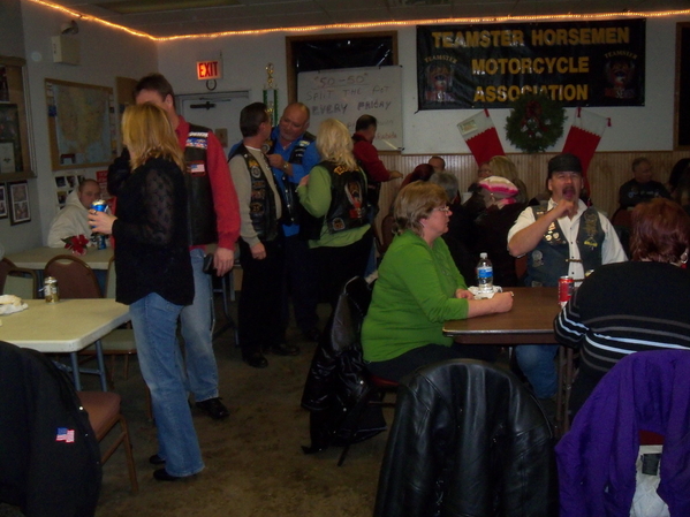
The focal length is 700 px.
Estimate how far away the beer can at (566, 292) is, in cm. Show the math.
Opposite edges: (562, 276), (562, 307)
Actual span ≈ 14.1 cm
Span in pixels = 307 − 276 = 31 px
Depth = focal length × actual span / span in pixels = 700 × 14.1 / 31 = 318.4 cm
